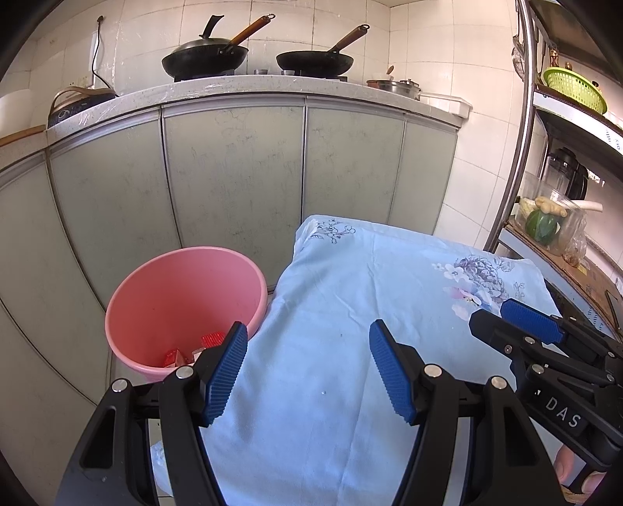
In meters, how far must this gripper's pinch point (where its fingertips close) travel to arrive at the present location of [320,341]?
0.120

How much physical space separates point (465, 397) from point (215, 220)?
0.703 metres

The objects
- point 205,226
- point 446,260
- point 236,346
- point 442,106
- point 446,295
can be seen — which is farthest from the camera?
point 442,106

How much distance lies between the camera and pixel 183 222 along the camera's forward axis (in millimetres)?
614

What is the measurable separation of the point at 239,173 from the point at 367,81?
1.025 meters

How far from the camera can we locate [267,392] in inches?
7.39

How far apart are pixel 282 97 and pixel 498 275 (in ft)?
2.155

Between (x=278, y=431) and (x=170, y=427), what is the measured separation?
14.5cm

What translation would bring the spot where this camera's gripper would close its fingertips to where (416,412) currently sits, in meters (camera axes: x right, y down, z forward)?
(0.034, 0.012, -0.071)

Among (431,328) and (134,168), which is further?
(134,168)

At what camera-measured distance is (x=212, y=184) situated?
23.39 inches

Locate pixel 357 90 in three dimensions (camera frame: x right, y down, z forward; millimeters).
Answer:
(142, -522, 576)

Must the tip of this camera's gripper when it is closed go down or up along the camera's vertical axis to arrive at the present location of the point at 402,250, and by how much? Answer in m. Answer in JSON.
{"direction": "up", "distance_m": 0.057}

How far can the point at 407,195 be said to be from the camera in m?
0.930

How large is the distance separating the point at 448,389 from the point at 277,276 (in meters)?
0.838

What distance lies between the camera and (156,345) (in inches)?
12.65

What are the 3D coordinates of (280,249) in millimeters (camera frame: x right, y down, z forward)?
(-103, -51, 817)

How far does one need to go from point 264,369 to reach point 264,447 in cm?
7.5

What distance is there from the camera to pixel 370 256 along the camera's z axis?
1.214 feet

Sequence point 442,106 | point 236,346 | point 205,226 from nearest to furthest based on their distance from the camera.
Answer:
point 236,346 → point 205,226 → point 442,106

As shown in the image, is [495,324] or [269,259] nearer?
[495,324]

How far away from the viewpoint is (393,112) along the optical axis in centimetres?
67.5

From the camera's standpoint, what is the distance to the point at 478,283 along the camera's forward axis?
33.0 cm

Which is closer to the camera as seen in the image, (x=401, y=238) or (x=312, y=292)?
(x=312, y=292)

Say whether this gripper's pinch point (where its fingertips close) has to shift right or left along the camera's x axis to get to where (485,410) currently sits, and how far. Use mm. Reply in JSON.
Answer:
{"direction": "right", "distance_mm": 57}

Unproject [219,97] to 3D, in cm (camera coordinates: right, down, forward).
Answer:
(-22.5, -41.4, 46.1)

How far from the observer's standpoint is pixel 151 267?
0.309 m
